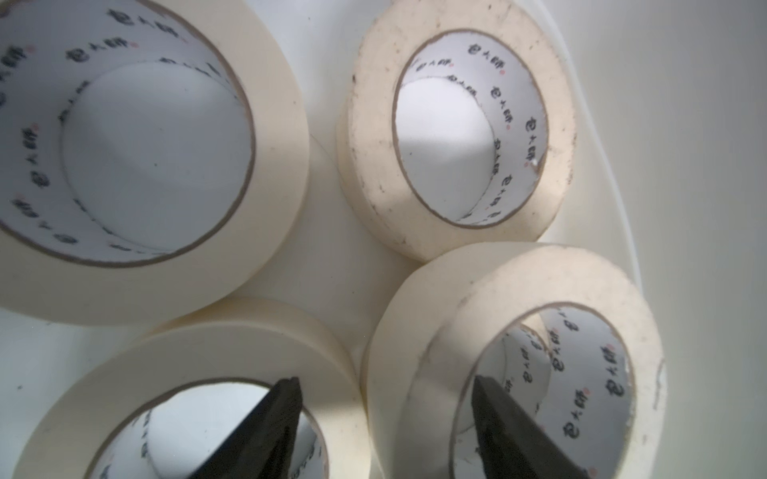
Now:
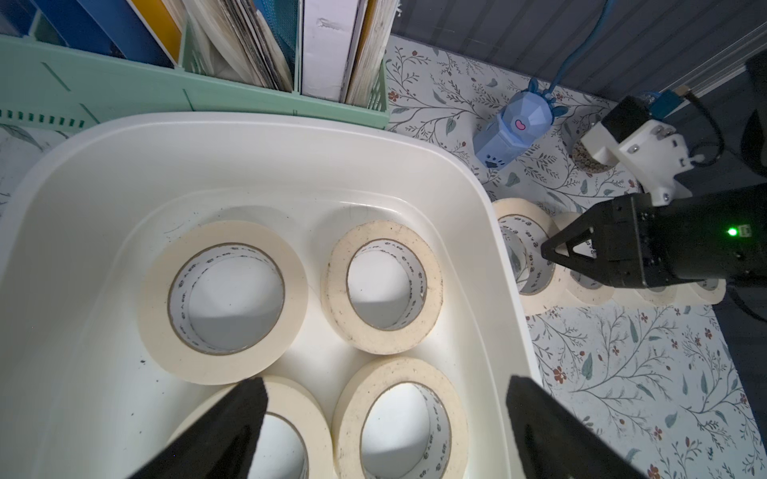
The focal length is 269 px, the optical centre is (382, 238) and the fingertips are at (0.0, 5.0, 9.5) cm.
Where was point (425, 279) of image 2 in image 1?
[545, 131]
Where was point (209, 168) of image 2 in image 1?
out of view
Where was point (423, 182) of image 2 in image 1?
out of view
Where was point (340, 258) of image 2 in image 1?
[380, 67]
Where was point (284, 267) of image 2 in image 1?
[251, 77]
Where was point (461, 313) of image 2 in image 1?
[594, 205]
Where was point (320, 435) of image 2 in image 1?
[344, 411]
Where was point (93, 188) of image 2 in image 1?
out of view
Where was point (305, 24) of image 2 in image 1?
out of view
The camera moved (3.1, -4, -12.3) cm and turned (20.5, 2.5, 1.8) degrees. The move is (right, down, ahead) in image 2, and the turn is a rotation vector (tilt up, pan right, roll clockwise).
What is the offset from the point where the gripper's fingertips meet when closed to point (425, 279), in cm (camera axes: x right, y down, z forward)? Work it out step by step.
Same point in image 1: (545, 131)
Lens distortion: small
With the camera's turn undone = (545, 131) rotated by (-20.5, -2.5, -1.8) degrees = (517, 229)
Disparity in x = 517 - 425 = 92 px
Pixels from centre = 517 - 382 = 135 px
Depth = (focal length * move right - pixels from centre * move ahead) / disparity = (269 * 3.1 - 135 * (-12.3)) / 92 = (833.9 - (-1660.5)) / 92 = 2494.4 / 92 = 27.1 cm
Right of the camera ≈ 4.3 cm
Down from the camera ≈ 3.8 cm
From the fingertips = (right, down, depth) - fingertips = (4.3, 3.8, 27.1) - (0.0, 5.0, 9.5) = (4.3, -1.2, 17.6) cm
Between the fingers? no
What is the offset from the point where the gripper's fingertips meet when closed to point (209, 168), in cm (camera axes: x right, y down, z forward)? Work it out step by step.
Same point in image 1: out of view, so can't triangulate
Depth ≈ 22.8 cm
Right of the camera ≈ -14.7 cm
Down from the camera ≈ -5.6 cm
From the fingertips = (right, down, depth) - fingertips = (-14.7, -5.6, 22.8) - (0.0, 5.0, 9.5) = (-14.7, -10.6, 13.3) cm
Between the fingers? no
